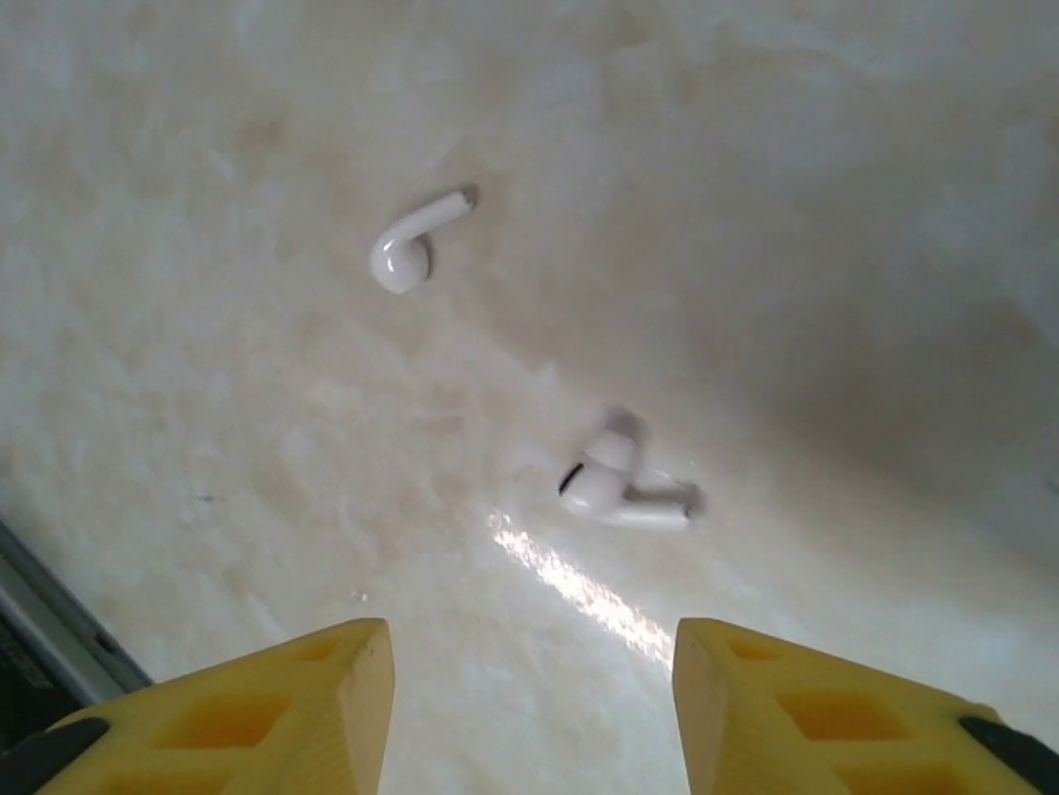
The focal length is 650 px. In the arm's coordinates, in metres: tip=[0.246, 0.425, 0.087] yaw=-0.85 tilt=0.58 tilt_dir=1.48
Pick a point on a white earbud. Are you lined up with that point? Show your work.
White earbud: at (399, 255)
Going straight down, the gripper lands at: (656, 535)
Error right in the picture ≈ -0.068 m
Error up in the picture ≈ 0.072 m
Picture right, in the arm's axes = (cos(yaw), sin(yaw)) = (cos(-0.85), sin(-0.85)) = (0.660, -0.751)
Picture up, in the arm's axes = (-sin(yaw), cos(yaw)) = (0.751, 0.660)
Move = error right × picture right + error up × picture up = -0.068 × (0.660, -0.751) + 0.072 × (0.751, 0.660) = (0.009, 0.099) m
Goal = tip + move = (0.246, 0.425) + (0.009, 0.099) = (0.255, 0.524) m
Length of the move = √(0.009² + 0.099²) = 0.099 m
Lined up (within 0.02 m)? 0.099 ≥ 0.02, so no
